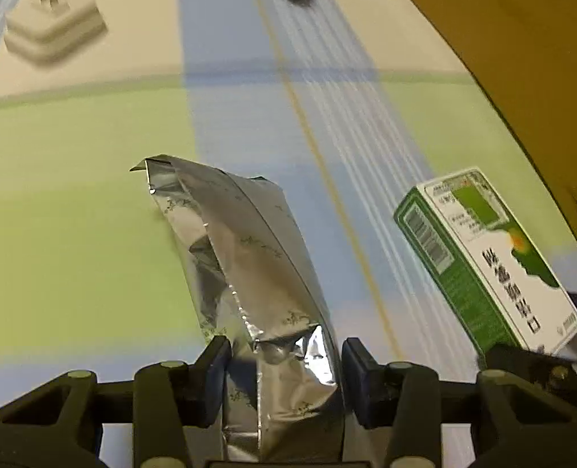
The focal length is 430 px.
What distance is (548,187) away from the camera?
0.289 metres

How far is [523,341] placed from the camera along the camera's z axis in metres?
0.177

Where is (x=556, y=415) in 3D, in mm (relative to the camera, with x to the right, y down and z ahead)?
(55, 37, 69)

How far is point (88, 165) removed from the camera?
8.44 inches

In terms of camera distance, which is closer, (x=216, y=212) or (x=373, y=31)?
(x=216, y=212)

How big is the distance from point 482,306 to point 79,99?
26.1 centimetres

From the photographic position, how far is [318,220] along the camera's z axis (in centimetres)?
22.7

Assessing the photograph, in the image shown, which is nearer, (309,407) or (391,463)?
(391,463)

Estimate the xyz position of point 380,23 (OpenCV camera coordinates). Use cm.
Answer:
(8.4, -19.4, 35.1)

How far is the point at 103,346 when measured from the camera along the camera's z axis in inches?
6.67

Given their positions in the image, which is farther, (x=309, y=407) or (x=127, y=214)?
(x=127, y=214)

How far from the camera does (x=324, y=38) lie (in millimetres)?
317

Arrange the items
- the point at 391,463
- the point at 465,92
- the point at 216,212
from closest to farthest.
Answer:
the point at 391,463 → the point at 216,212 → the point at 465,92

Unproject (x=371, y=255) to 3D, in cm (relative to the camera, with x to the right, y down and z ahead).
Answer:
(4.4, 1.1, 22.3)

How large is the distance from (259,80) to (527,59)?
209 millimetres

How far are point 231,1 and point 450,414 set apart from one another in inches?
13.47

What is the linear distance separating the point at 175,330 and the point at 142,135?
0.383 feet

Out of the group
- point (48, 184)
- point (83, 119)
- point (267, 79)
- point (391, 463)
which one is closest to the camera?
point (391, 463)

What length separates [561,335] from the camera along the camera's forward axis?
17.9cm

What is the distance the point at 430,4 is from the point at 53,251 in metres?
0.393

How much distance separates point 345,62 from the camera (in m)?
0.307

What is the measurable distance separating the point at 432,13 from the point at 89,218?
0.365 m

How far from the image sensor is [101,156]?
21.9 centimetres
